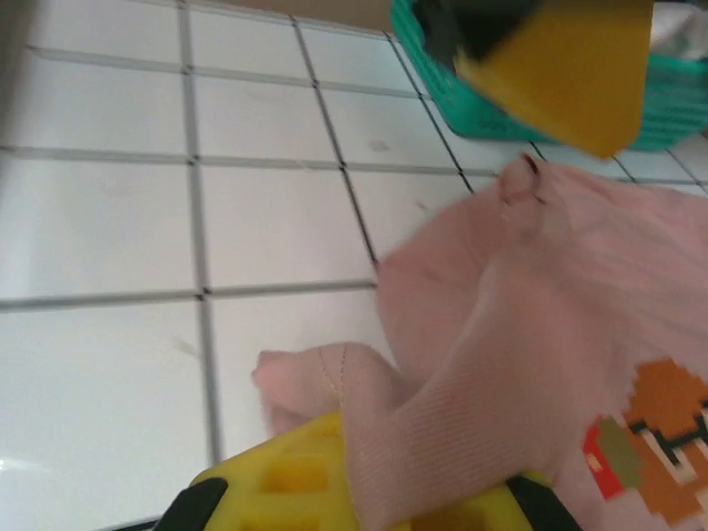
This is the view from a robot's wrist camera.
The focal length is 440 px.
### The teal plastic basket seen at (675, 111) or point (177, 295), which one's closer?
point (177, 295)

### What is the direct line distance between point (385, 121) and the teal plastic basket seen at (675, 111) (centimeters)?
27.7 cm

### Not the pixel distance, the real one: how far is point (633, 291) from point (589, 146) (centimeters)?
23.8 cm

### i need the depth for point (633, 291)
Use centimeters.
31.9 cm

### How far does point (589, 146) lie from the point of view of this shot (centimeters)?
13.0 cm

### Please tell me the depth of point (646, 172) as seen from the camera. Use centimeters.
43.6 cm

